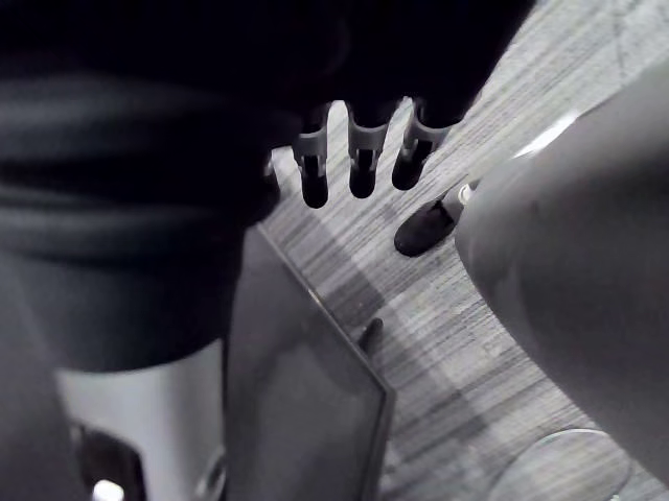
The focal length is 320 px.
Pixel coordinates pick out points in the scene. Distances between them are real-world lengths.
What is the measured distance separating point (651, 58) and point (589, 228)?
0.632 metres

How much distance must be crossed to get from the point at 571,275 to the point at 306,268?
644 mm

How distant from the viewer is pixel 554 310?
8.3 centimetres

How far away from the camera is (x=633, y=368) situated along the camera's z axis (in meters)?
0.065

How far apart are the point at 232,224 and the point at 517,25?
0.249 feet

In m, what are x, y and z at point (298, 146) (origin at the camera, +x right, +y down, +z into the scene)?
(-0.012, -0.051, 0.139)

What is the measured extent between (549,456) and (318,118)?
0.729 meters

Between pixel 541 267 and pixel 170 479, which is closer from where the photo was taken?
pixel 170 479

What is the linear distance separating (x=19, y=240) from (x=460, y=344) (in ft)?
2.147

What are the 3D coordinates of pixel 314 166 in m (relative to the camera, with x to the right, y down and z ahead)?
(-0.006, -0.047, 0.154)

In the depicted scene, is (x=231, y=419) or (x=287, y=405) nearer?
(x=231, y=419)

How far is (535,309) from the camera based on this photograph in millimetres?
90

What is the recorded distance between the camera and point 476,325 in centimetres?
58.8

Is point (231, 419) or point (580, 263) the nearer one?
point (580, 263)

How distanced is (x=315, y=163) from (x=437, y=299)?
1.708ft

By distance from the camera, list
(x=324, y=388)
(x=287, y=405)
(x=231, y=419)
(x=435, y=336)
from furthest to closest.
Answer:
(x=435, y=336) → (x=324, y=388) → (x=287, y=405) → (x=231, y=419)

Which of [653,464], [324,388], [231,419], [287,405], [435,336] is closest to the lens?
[653,464]

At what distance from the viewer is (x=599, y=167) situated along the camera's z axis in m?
0.070

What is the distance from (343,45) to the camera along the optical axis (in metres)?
0.055

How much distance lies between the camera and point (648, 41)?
1.450 feet

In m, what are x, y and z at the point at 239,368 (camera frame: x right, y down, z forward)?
(-0.068, 0.084, 0.250)

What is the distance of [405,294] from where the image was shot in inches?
24.91

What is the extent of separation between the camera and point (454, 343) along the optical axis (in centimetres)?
60.7
